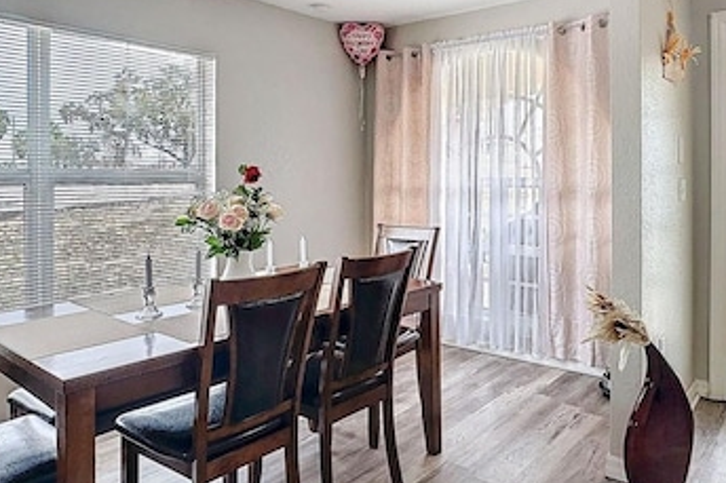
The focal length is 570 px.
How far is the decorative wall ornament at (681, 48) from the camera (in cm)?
268.8
